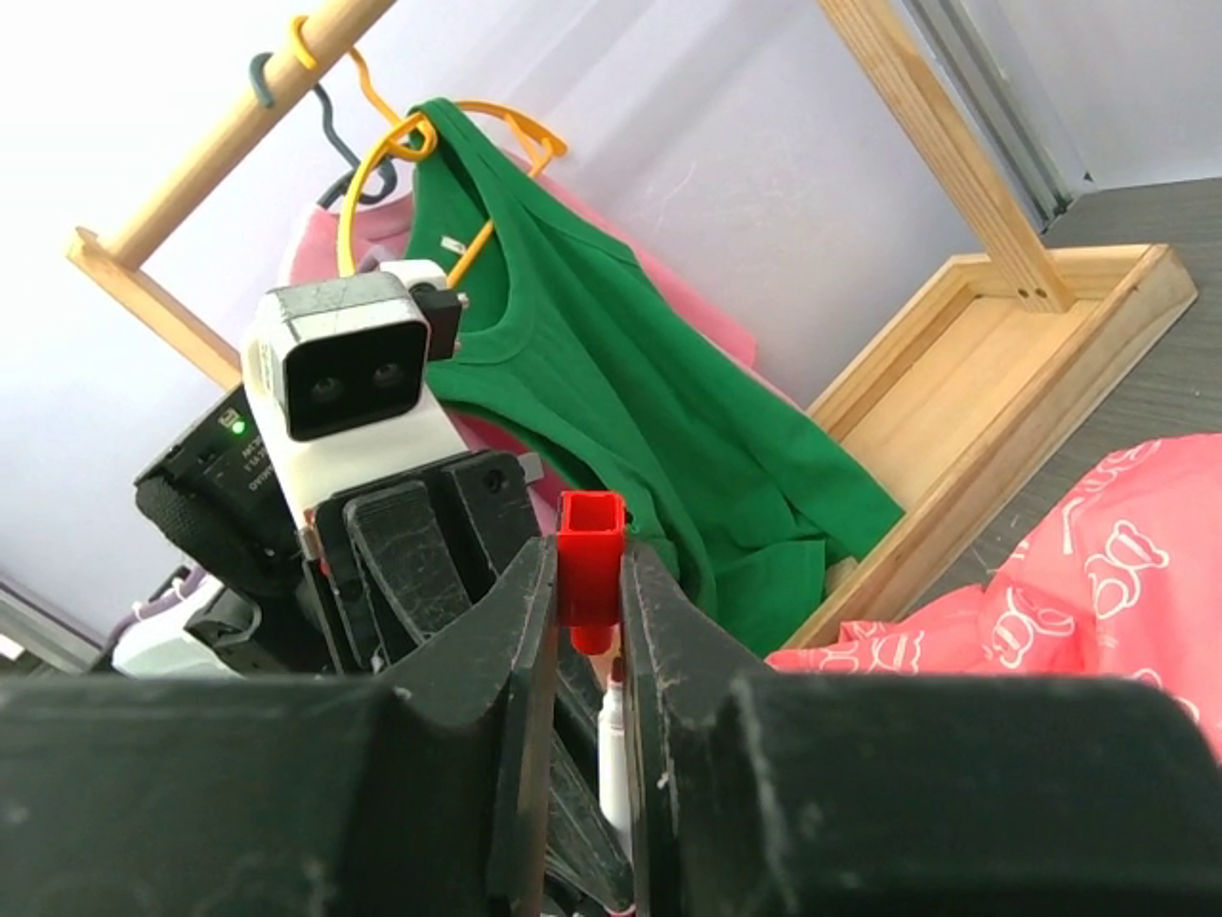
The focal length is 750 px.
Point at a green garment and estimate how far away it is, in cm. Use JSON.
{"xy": [579, 358], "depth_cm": 53.3}
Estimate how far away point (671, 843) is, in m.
0.06
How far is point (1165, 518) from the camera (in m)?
0.41
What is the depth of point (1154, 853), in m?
0.03
